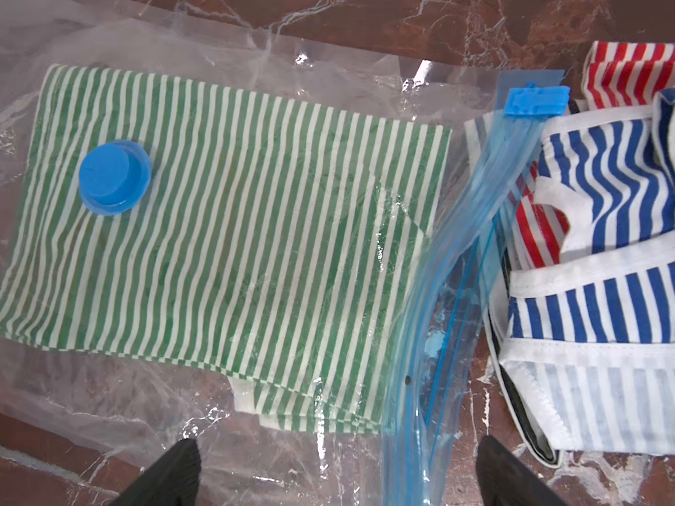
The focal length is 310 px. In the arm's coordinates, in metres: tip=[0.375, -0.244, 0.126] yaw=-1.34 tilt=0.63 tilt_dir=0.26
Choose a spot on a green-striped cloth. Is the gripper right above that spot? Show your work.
Green-striped cloth: pixel (251, 276)
Spot straight below the gripper: (339, 388)
Gap right in the picture: about -0.061 m
Gap up in the picture: about 0.069 m
Picture right, in the arm's axes = (cos(yaw), sin(yaw)) = (cos(-1.34), sin(-1.34)) = (0.229, -0.973)
Picture up, in the arm's axes = (-sin(yaw), cos(yaw)) = (0.973, 0.229)
Move = gap right * picture right + gap up * picture up = -0.061 * (0.229, -0.973) + 0.069 * (0.973, 0.229) = (0.053, 0.075) m
Goal = tip + move = (0.375, -0.244) + (0.053, 0.075) = (0.428, -0.169) m
Distance to move = sqrt(0.053^2 + 0.075^2) = 0.092 m
Lined up (within 0.02 m)? 0.092 >= 0.02, so no
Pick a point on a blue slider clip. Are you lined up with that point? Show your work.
Blue slider clip: pixel (530, 101)
Spot straight below the gripper: (339, 388)
Gap right in the picture: about 0.113 m
Gap up in the picture: about 0.155 m
Picture right, in the arm's axes = (cos(yaw), sin(yaw)) = (cos(-1.34), sin(-1.34)) = (0.229, -0.973)
Picture up, in the arm's axes = (-sin(yaw), cos(yaw)) = (0.973, 0.229)
Move = gap right * picture right + gap up * picture up = 0.113 * (0.229, -0.973) + 0.155 * (0.973, 0.229) = (0.177, -0.074) m
Goal = tip + move = (0.375, -0.244) + (0.177, -0.074) = (0.552, -0.318) m
Distance to move = sqrt(0.177^2 + (-0.074)^2) = 0.192 m
Lined up (within 0.02 m)? 0.192 >= 0.02, so no
